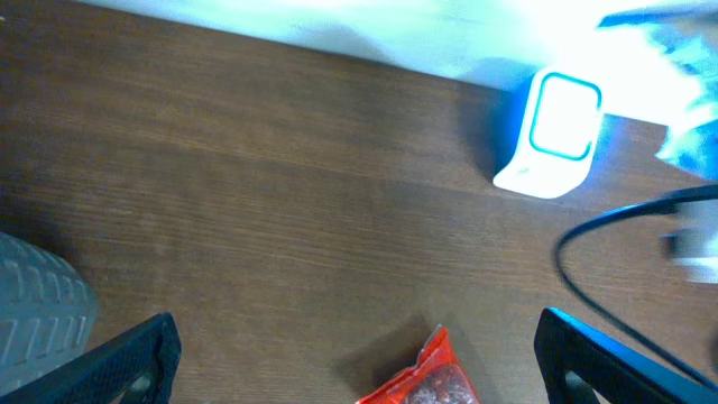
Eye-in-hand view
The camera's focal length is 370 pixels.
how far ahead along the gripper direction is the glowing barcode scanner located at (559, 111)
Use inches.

12.7

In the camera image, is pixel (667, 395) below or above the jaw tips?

below

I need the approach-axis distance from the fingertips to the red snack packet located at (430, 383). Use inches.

6.1

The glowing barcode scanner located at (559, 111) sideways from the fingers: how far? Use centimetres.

right: 21.3

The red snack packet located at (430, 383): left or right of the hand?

right

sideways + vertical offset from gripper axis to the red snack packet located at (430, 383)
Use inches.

right: 2.5, down: 8.7

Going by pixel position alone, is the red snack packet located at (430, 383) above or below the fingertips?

below

